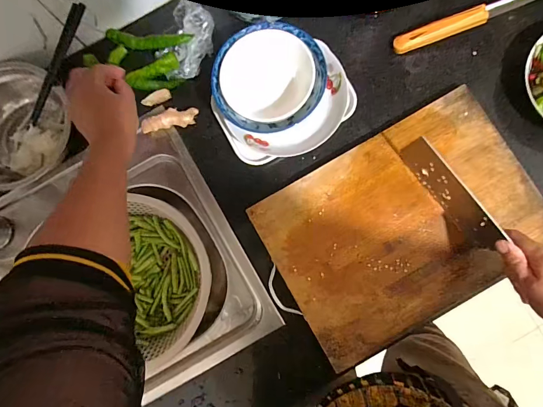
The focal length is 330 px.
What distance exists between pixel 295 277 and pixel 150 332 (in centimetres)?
27.5

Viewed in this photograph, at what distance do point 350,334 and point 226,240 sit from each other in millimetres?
224

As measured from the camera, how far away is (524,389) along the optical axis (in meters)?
1.404

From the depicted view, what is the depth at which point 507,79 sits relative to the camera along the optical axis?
51.3 centimetres

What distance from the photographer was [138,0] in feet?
1.713

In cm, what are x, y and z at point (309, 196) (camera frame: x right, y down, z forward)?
(5.6, -1.0, 47.8)

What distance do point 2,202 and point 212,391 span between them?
0.438m

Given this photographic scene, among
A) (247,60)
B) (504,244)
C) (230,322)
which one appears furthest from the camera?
(230,322)

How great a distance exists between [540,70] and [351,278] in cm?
40.2

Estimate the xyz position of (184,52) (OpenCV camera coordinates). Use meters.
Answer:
(-0.138, -0.239, 0.516)

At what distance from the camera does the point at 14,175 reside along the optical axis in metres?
0.508

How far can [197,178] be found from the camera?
0.506 m

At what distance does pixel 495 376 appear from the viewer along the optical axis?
58.70 inches

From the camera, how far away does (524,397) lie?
1400mm

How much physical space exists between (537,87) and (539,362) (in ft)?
4.595

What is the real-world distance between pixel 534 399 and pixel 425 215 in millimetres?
1497

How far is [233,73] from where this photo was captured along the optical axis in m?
0.437

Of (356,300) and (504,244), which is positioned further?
(356,300)

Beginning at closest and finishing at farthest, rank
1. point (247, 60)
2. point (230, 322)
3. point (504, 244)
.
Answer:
point (504, 244) < point (247, 60) < point (230, 322)

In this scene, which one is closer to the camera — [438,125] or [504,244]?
[504,244]

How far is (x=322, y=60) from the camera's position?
431 millimetres

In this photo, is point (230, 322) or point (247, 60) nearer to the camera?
point (247, 60)

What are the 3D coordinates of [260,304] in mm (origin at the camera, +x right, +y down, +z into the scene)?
(-17, 150, 482)
